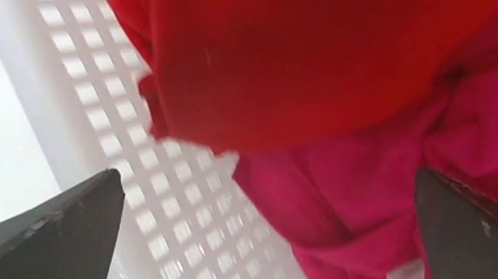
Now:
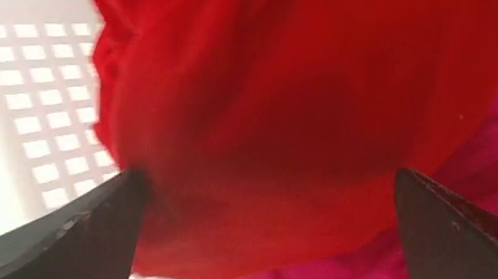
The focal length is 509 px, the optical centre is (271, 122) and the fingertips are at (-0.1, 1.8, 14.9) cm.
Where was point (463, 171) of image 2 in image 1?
[487, 42]
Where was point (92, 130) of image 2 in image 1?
[106, 4]
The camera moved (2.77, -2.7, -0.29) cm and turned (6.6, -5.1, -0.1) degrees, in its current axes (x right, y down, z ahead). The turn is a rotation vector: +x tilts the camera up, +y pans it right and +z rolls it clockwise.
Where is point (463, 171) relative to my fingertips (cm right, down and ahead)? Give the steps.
In image 1: (487, 42)
Lens distortion: small
Without the rotation = (487, 42) rotated by (-6.6, 5.1, 0.1) degrees = (540, 100)
Disparity in x = 540 − 463 = 77 px
Pixels from centre = 540 − 271 = 269 px
Depth = (focal length × move right − pixels from centre × move ahead) / disparity = (509 × 2.77 − 269 × (-0.29)) / 77 = (1409.93 − (-78.01)) / 77 = 1487.94 / 77 = 19.3 cm
Right of the camera = (x − centre x) × depth / focal length = (463 − 271) × 19.3 / 509 = 7.3 cm
Down from the camera = (y − centre y) × depth / focal length = (171 − 122) × 19.3 / 509 = 1.9 cm
From the fingertips = (right, down, depth) − fingertips = (7.3, 1.9, 19.3) − (-0.1, 1.8, 14.9) = (7.4, 0.1, 4.4) cm
Between the fingers? no
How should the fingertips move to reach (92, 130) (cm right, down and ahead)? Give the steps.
In image 1: (106, 4)
Lens distortion: small
Without the rotation = (106, 4) rotated by (-6.6, 5.1, 0.1) degrees = (158, 66)
Disparity in x = 158 − 92 = 66 px
Pixels from centre = 158 − 271 = -113 px
Depth = (focal length × move right − pixels from centre × move ahead) / disparity = (509 × 2.77 − (-113) × (-0.29)) / 66 = (1409.93 − 32.77) / 66 = 1377.16 / 66 = 20.9 cm
Right of the camera = (x − centre x) × depth / focal length = (92 − 271) × 20.9 / 509 = -7.3 cm
Down from the camera = (y − centre y) × depth / focal length = (130 − 122) × 20.9 / 509 = 0.3 cm
From the fingertips = (right, down, depth) − fingertips = (-7.3, 0.3, 20.9) − (-0.1, 1.8, 14.9) = (-7.2, -1.5, 6.0) cm
Between the fingers? no
